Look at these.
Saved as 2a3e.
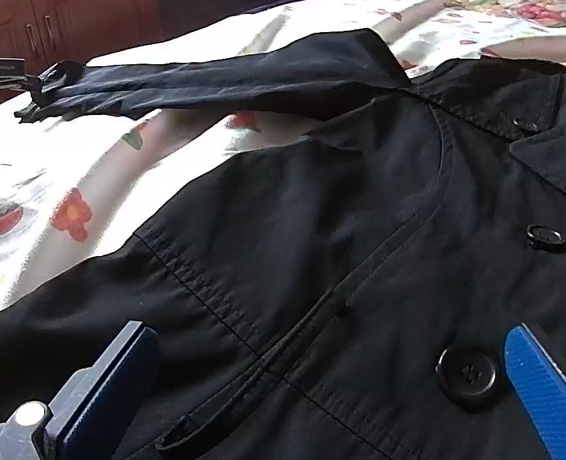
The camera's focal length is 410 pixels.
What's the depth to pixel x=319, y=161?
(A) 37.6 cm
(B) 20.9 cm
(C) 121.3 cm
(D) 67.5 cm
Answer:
(B)
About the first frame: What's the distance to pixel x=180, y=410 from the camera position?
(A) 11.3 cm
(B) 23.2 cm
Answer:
(A)
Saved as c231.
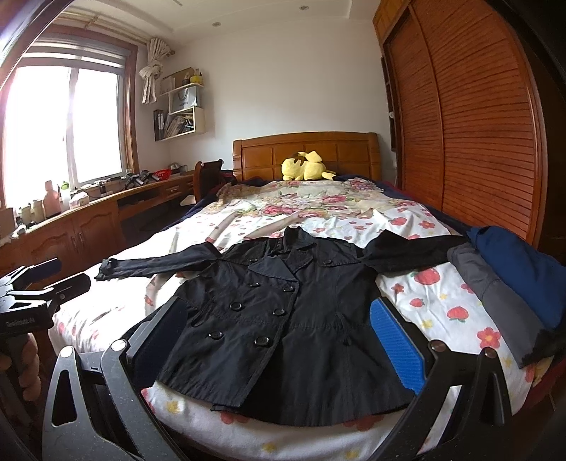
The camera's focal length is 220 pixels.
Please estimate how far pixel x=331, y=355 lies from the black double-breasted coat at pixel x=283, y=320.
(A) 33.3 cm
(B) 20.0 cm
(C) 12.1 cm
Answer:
(C)
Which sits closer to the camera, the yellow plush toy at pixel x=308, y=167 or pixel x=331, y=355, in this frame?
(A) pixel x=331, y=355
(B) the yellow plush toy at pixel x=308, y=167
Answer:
(A)
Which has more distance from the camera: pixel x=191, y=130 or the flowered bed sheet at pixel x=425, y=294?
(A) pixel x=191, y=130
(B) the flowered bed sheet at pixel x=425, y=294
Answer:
(A)
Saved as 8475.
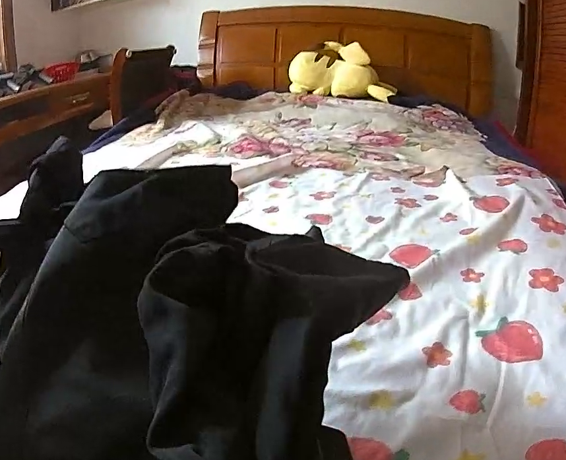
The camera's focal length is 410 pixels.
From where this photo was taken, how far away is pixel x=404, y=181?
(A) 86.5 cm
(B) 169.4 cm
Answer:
(A)
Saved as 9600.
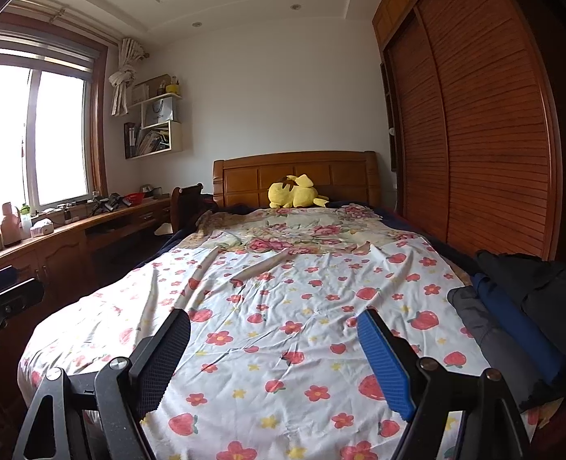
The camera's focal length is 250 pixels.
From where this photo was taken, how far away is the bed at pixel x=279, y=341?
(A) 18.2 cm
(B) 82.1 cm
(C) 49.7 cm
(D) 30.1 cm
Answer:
(C)
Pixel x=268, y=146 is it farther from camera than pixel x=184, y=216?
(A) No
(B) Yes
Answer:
(B)
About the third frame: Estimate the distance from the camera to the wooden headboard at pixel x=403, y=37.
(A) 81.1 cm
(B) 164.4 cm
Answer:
(B)
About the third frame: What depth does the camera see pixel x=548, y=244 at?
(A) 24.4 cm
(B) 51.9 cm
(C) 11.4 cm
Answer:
(B)
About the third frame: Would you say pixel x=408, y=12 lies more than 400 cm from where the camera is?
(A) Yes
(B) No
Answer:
(B)
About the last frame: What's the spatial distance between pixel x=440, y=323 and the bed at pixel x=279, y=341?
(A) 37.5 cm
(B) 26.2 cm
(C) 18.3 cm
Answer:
(A)
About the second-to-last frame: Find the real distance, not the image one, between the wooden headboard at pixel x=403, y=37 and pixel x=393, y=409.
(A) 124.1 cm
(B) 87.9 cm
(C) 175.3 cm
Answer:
(C)
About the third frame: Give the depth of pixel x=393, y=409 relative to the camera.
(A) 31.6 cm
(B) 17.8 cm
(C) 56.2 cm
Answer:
(A)
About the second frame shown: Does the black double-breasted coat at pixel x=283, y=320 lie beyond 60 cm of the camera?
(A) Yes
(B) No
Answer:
(B)
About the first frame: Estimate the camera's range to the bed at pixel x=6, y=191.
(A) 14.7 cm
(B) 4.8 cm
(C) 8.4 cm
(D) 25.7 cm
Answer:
(D)
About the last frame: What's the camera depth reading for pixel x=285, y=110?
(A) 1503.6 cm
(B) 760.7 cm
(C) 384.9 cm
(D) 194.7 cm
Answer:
(D)
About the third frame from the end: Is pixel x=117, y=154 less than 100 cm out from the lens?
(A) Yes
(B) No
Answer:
(B)
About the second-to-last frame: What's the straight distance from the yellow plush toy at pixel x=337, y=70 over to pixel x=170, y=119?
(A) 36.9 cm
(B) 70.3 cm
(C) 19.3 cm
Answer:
(B)
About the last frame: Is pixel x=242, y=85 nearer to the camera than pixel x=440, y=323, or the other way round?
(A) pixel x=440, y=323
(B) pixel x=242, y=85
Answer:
(A)
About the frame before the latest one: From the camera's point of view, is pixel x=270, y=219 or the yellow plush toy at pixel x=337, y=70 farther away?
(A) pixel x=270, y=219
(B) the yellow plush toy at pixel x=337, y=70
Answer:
(B)
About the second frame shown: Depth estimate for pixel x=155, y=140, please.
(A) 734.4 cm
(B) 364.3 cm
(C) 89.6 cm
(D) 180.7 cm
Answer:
(D)
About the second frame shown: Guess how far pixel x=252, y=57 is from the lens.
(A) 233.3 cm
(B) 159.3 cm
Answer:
(B)
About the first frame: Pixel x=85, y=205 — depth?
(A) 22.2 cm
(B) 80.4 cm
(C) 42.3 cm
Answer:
(A)
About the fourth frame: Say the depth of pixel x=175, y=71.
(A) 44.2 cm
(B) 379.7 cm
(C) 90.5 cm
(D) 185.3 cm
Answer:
(D)
